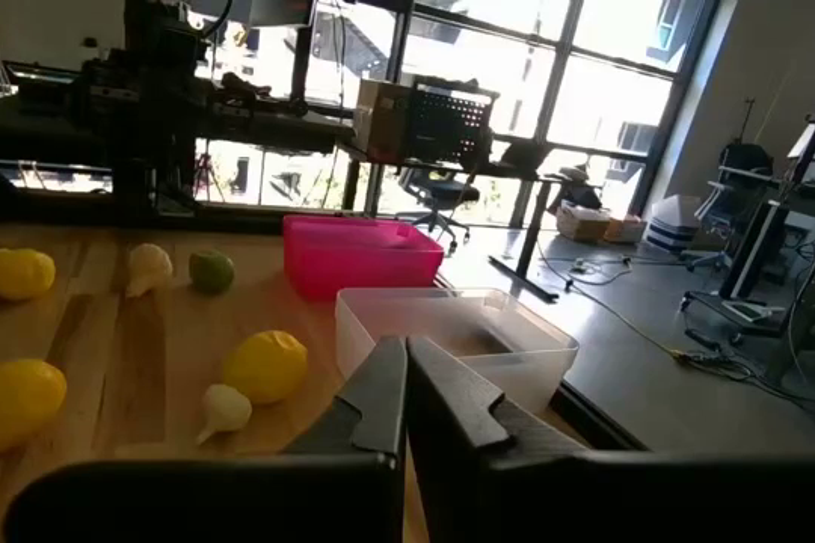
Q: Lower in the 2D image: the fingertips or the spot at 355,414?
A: The spot at 355,414
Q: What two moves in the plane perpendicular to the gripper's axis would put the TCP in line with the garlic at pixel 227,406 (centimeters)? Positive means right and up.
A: -10.4, -14.4
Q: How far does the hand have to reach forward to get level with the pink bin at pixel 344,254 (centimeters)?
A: 42.6
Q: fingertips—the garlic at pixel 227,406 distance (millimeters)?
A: 253
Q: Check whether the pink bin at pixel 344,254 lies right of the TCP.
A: Nope
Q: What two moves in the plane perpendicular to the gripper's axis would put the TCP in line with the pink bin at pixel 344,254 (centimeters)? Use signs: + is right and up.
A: -3.4, -11.8
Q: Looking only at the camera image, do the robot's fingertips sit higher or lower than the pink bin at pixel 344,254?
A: Lower
